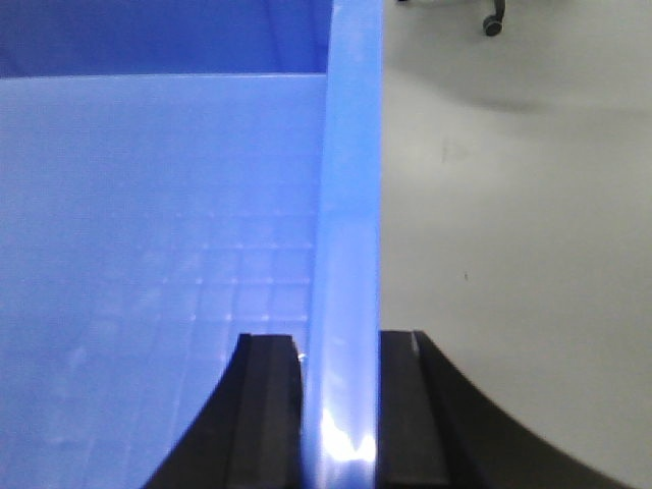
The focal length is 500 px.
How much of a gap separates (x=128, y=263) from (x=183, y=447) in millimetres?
229

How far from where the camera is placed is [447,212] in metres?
1.398

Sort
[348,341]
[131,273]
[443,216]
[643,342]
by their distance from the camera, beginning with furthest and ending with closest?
[443,216] → [643,342] → [131,273] → [348,341]

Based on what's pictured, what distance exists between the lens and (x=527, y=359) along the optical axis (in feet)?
3.785

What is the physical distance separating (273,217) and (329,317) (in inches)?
6.40

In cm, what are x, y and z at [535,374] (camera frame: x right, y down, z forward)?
(47.1, 33.2, 113.6)

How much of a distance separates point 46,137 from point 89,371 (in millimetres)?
163

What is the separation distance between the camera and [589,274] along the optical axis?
1.274m

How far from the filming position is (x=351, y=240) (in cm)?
16.3

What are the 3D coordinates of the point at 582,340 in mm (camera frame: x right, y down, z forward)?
(597, 266, 1179)

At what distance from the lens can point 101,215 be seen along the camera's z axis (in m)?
0.307

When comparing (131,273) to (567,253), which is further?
(567,253)

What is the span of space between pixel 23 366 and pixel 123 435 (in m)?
0.073

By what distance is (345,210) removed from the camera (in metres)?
0.173

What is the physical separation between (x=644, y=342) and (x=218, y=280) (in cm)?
104.5

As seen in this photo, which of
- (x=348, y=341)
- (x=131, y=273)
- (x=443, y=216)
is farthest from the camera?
(x=443, y=216)

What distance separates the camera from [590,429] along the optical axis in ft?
3.540

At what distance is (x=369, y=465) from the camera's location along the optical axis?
0.093m

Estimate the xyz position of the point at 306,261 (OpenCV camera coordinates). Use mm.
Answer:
(-10, 20, 288)

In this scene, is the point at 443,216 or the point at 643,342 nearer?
the point at 643,342

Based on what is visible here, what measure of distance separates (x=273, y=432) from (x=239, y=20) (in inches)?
10.97

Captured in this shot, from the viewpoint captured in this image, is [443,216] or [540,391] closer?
[540,391]

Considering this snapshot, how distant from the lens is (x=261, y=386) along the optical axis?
96 millimetres
